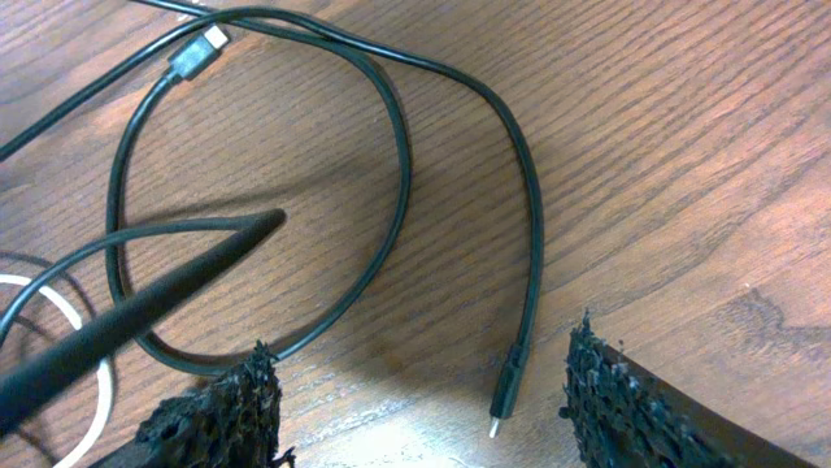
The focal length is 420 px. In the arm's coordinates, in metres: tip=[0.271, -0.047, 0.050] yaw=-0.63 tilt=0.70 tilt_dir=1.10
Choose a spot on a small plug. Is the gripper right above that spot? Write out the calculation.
Small plug: at (198, 53)
Where the gripper would land: (433, 370)
Gap right in the image ≈ -0.103 m
Gap up in the image ≈ 0.135 m
Image right, in the arm's axes = (cos(yaw), sin(yaw)) = (cos(-0.63), sin(-0.63)) = (0.808, -0.589)
Image up, in the arm's axes = (-sin(yaw), cos(yaw)) = (0.589, 0.808)
Move = gap right × image right + gap up × image up = -0.103 × (0.808, -0.589) + 0.135 × (0.589, 0.808) = (-0.004, 0.170) m
New position = tip + move = (0.271, -0.047) + (-0.004, 0.170) = (0.267, 0.123) m
Distance to move = √((-0.004)² + 0.170²) = 0.170 m
Lined up (within 0.02 m)? 0.170 ≥ 0.02, so no
